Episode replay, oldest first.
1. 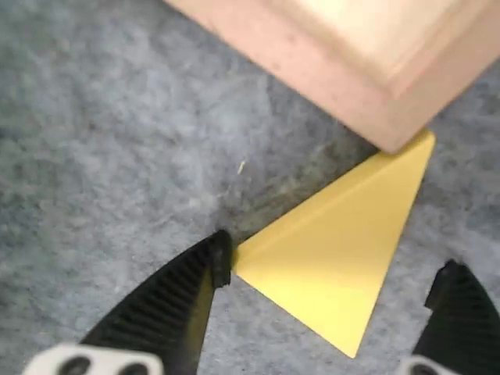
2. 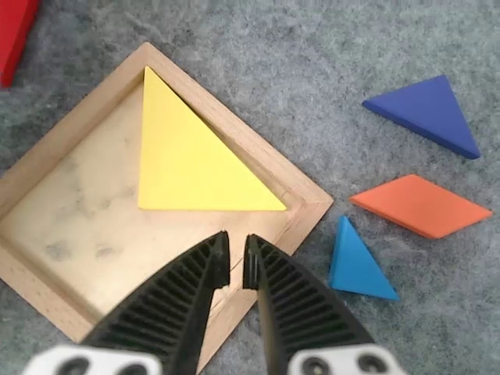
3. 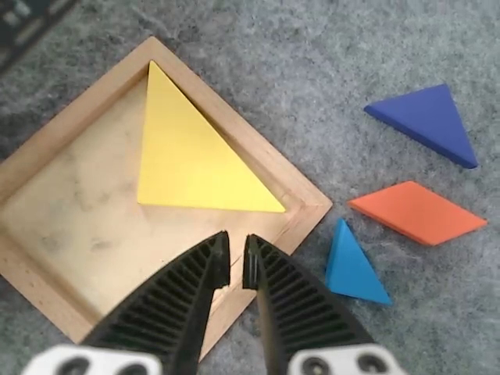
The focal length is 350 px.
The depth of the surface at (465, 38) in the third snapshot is 20.9 centimeters.
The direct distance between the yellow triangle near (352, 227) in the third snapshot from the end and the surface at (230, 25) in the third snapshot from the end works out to 6.3 centimeters.
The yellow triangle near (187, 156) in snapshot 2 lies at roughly 16.5 centimeters from the camera.
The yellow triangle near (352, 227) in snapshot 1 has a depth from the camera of 10.2 centimeters.
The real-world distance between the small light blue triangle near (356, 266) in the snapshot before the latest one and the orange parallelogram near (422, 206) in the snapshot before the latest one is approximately 4.5 centimeters.
